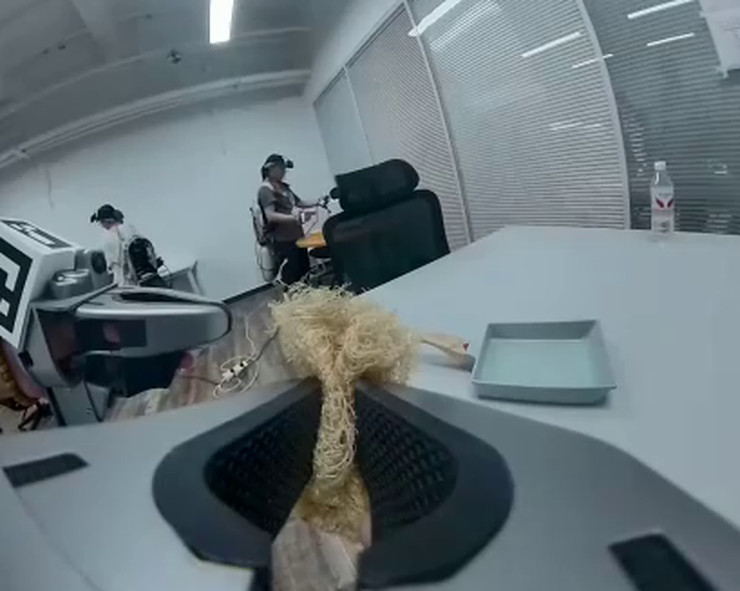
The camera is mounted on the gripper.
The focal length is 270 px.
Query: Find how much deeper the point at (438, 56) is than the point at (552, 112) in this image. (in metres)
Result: 0.3
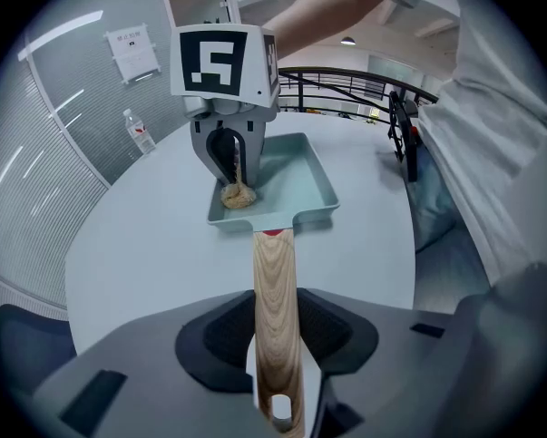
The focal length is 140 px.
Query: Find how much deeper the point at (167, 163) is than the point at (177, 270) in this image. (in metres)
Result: 0.2
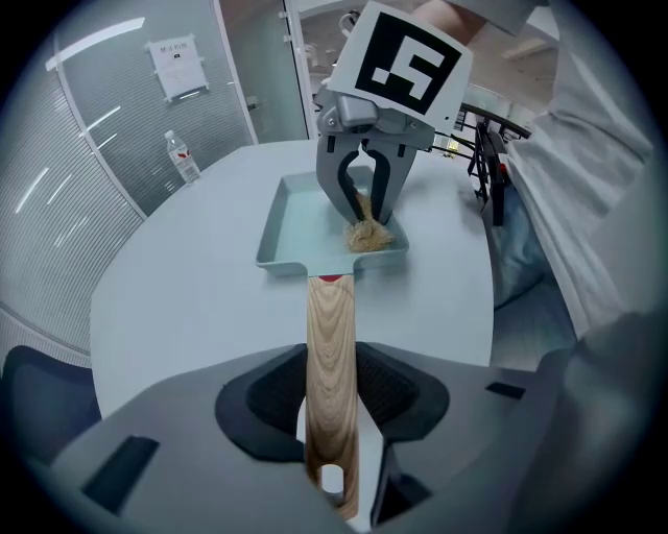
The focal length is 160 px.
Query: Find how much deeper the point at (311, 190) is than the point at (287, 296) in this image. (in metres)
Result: 0.1
